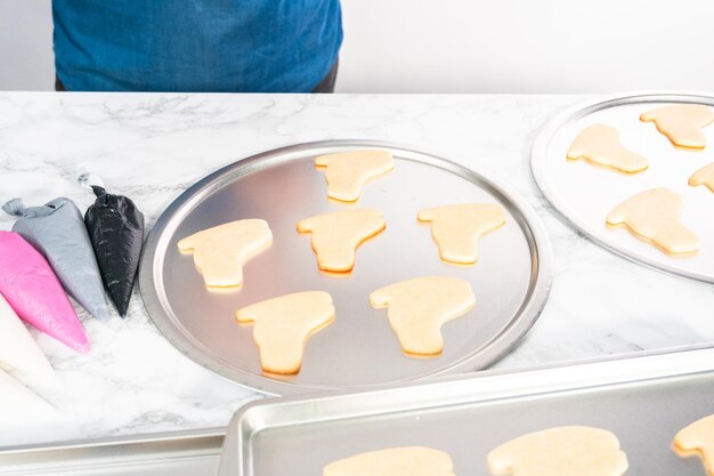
The longest visible dimension of the silver baking tray at <375, 267> is 0.37 meters.
Judging by eye, the sugar cookie at <423, 309> is 1.08 meters from the camera.
The physical width of the piping bag at <115, 242> comes out to 0.05 meters.
The camera sees the piping bag at <115, 242> at a depth of 1.14 meters.
The estimated width of the sugar cookie at <423, 309> is 0.08 meters.
In camera coordinates, the silver baking tray at <375, 267> has a depth of 1.14 meters.
